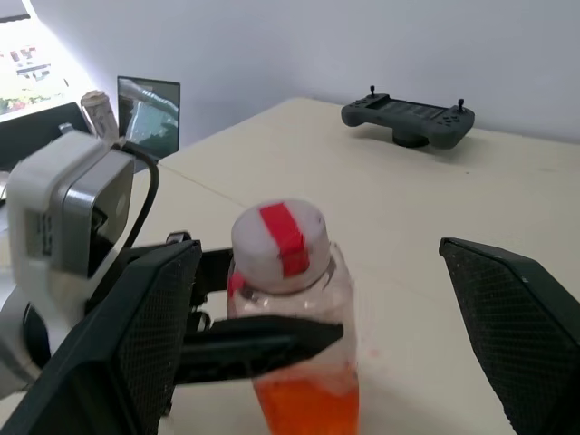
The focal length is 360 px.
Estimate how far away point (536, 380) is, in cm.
6.5
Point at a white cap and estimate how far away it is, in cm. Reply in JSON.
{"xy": [281, 244], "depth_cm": 11.9}
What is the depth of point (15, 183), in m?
0.108
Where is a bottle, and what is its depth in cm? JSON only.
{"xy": [288, 271], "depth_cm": 12.3}
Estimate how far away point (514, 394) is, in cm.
6.9
